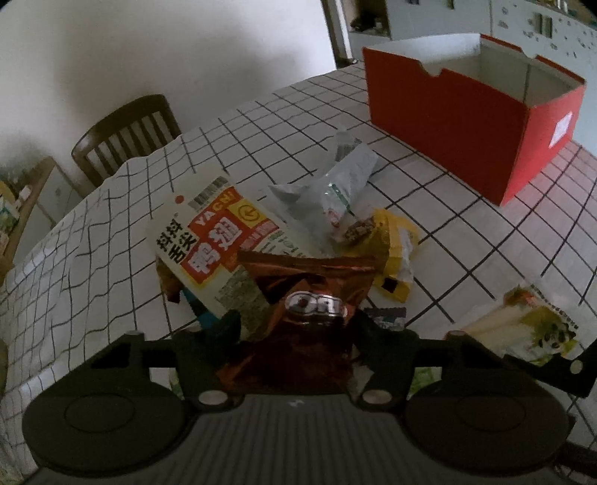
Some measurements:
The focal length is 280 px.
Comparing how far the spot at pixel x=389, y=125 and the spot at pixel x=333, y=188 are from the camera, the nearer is the spot at pixel x=333, y=188.
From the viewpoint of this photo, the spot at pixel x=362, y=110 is 364 mm away.
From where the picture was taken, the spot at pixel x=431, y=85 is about 207 mm away.
